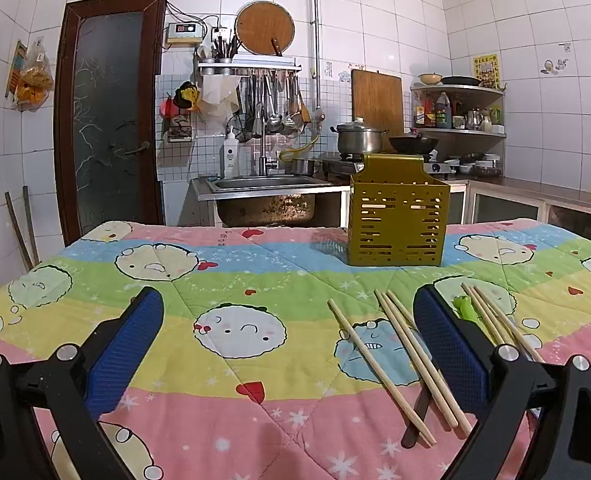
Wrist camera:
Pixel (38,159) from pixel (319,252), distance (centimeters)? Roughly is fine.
~172 cm
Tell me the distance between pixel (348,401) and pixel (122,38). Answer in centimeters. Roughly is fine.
~189 cm
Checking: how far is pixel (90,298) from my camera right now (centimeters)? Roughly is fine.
~31 cm
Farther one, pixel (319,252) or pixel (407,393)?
pixel (319,252)
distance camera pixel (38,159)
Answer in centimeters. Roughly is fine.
~123 cm
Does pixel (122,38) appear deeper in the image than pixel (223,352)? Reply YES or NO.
YES
